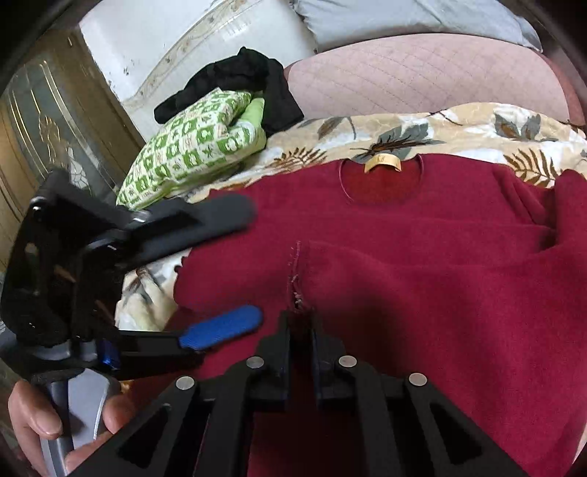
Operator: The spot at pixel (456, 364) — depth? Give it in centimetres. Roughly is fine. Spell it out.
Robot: Eight centimetres
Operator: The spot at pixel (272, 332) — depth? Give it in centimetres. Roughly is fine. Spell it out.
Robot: Fourteen centimetres
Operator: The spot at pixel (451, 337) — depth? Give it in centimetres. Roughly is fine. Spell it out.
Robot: Nine centimetres
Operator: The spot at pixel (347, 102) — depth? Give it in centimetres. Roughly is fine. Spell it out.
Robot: Thirty-four centimetres
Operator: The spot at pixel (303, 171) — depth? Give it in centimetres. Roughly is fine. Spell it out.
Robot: Twenty-eight centimetres
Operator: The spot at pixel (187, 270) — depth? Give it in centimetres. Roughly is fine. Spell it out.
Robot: Twenty-two centimetres
